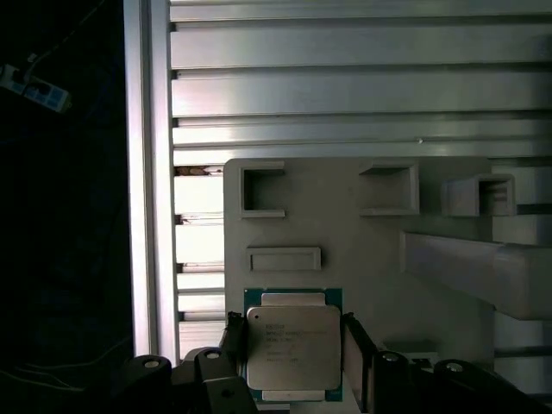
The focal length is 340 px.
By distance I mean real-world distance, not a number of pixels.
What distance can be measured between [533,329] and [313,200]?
0.702 feet

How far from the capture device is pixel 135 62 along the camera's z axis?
0.910 feet

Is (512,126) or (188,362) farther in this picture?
(512,126)

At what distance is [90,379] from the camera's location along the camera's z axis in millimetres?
1110

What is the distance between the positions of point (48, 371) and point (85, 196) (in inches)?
23.22

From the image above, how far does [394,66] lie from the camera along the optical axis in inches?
11.02

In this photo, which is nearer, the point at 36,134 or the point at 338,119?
the point at 338,119

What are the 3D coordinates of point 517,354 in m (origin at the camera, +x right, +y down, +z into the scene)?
(0.204, 0.118, 0.283)

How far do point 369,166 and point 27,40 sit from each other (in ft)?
4.42

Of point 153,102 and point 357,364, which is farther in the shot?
point 153,102

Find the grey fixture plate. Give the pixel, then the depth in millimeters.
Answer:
(345, 250), 273 millimeters

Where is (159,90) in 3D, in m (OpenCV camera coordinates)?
(-0.094, -0.100, 0.279)

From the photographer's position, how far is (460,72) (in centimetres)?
28.0

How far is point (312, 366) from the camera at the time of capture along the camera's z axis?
0.494 ft

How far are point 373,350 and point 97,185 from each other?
1169 mm

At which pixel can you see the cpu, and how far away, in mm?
(292, 346), 151 mm

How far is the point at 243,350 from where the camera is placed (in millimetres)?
143

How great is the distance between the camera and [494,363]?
282 mm

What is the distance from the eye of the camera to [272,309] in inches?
5.95
